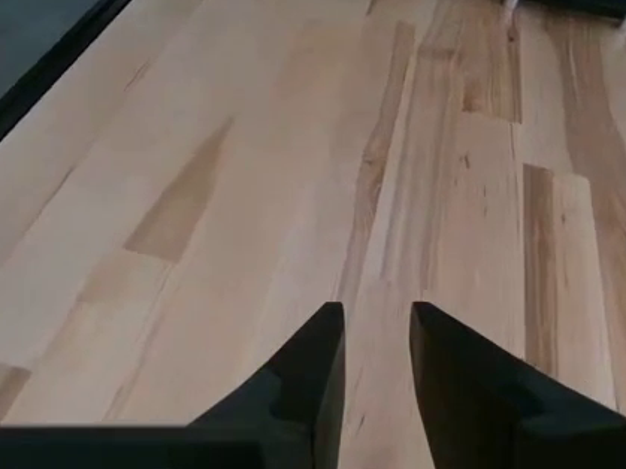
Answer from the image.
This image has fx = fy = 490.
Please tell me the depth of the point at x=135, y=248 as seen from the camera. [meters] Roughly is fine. 0.26 meters
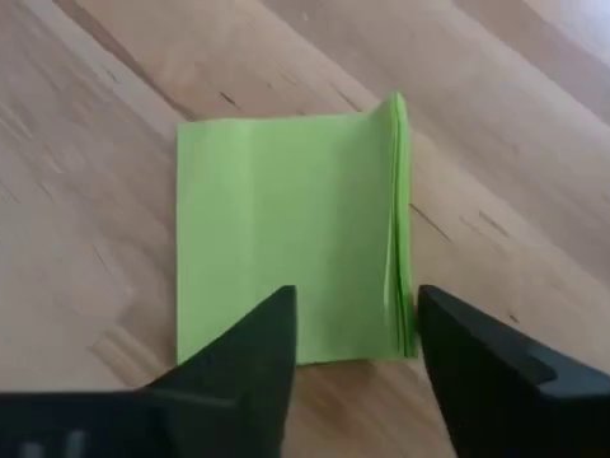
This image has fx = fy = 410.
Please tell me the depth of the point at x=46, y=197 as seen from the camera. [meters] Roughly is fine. 0.13 meters
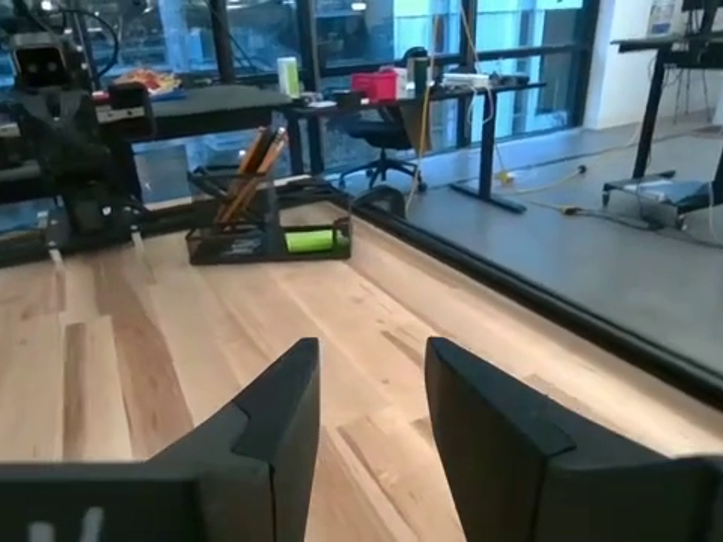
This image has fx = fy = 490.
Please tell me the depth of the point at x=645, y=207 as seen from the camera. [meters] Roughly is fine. 2.91 meters
